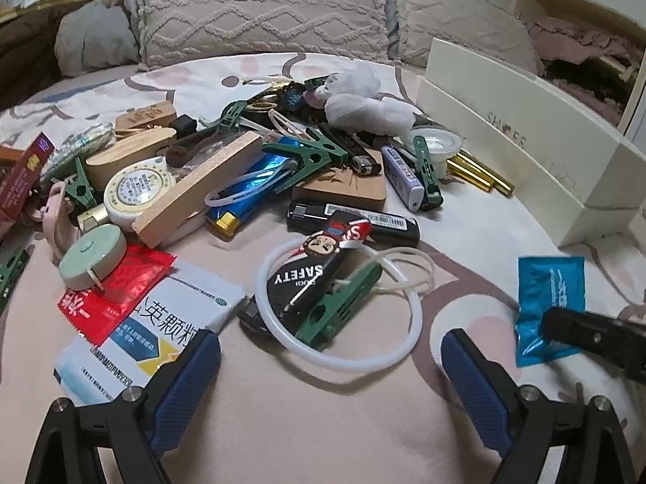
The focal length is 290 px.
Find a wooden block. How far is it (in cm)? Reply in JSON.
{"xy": [158, 223], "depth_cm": 14.3}
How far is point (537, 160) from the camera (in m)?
0.22
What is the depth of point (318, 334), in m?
0.12
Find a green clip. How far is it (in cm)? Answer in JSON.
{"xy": [329, 315], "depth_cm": 12.4}
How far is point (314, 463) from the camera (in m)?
0.09
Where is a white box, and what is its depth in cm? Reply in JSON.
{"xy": [561, 133], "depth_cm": 18.0}
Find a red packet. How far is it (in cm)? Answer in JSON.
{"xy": [95, 311], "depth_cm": 10.9}
